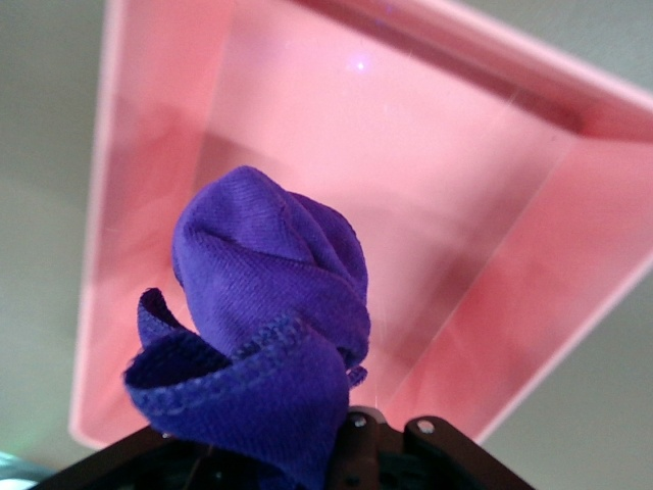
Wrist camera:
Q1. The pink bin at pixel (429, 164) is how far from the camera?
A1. Approximately 25.9cm.

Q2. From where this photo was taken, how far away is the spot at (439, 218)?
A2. Approximately 27.7cm.

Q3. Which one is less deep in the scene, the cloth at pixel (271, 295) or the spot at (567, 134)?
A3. The cloth at pixel (271, 295).

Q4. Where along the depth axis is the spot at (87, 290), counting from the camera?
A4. Approximately 21.6cm.

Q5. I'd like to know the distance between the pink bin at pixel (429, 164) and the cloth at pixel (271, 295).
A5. Approximately 18.3cm.

